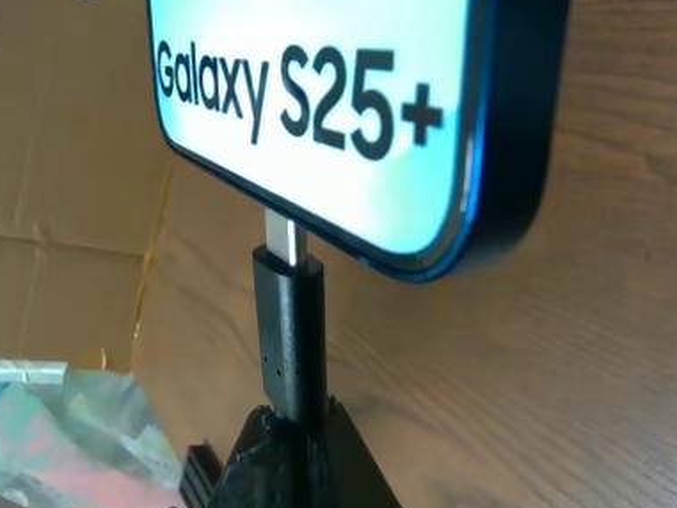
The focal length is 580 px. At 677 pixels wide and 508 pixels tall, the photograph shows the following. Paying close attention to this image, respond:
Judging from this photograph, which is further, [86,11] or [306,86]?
[86,11]

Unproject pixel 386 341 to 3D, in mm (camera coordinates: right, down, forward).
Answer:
(35, 66, 442)

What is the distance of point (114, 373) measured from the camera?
100.0 cm

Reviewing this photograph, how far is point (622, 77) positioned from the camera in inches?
12.50

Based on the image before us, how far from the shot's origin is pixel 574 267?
32.6 centimetres

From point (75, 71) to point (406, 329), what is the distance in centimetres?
66.4

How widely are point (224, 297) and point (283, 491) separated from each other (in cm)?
63.9

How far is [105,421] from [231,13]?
1.092 metres

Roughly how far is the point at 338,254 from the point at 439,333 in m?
0.140

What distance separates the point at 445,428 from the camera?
1.264 feet

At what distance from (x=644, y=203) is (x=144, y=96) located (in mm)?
761

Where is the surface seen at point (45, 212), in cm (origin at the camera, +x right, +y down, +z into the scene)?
(-45.6, -6.5, 85.3)

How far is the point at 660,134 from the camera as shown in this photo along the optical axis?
0.979 ft

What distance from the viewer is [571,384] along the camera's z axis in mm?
319

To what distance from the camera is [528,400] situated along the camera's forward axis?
33.9 cm

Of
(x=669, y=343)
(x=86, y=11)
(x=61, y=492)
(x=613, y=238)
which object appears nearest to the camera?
(x=669, y=343)

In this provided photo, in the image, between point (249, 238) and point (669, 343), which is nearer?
point (669, 343)

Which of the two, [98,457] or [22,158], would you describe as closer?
[22,158]

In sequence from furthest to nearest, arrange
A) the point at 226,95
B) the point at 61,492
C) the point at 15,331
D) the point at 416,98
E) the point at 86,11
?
the point at 61,492, the point at 15,331, the point at 86,11, the point at 226,95, the point at 416,98

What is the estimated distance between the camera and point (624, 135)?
313mm

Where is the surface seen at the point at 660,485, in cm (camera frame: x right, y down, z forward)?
(14.5, 10.5, 27.8)

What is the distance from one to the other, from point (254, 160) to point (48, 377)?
102.0 centimetres

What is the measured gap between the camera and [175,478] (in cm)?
112.9
